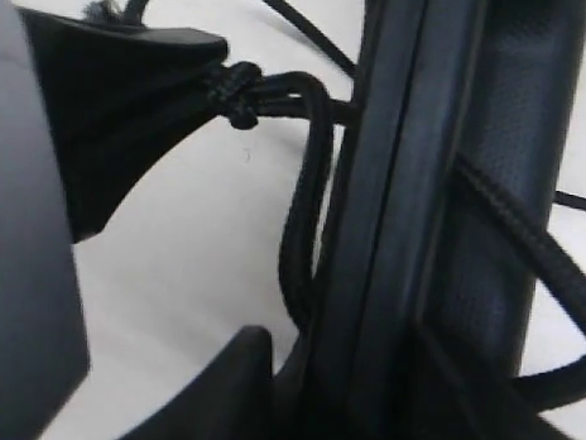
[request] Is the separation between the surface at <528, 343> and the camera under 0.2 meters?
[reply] nope
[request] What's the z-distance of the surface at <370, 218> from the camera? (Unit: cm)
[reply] around 11.0 centimeters
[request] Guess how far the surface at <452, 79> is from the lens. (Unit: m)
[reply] around 0.108 meters
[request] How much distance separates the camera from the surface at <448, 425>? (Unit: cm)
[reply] around 8.8 centimeters
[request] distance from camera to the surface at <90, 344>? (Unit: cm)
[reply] around 36.2 centimeters
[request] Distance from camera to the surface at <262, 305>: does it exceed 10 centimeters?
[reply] yep
